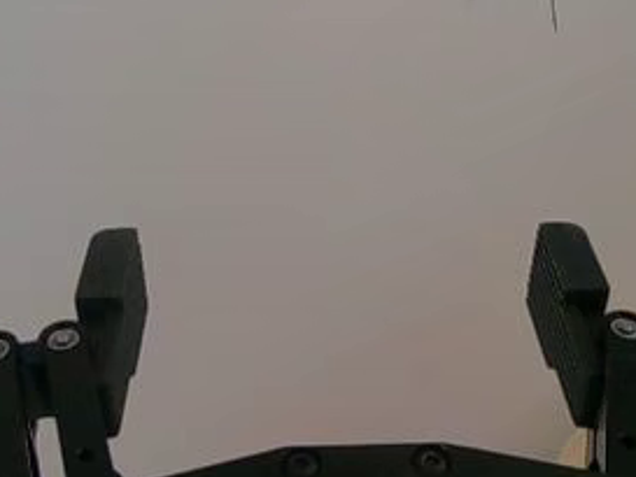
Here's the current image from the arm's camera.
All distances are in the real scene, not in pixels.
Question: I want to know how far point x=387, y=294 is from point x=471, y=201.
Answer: approx. 9.0 centimetres

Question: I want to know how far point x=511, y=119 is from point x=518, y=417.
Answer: approx. 20.2 centimetres

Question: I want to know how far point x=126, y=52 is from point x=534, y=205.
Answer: approx. 31.8 centimetres

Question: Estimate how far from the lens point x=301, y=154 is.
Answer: approx. 49.8 centimetres

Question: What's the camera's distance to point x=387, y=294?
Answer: approx. 55.3 centimetres

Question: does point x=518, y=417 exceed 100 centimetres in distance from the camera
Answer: no

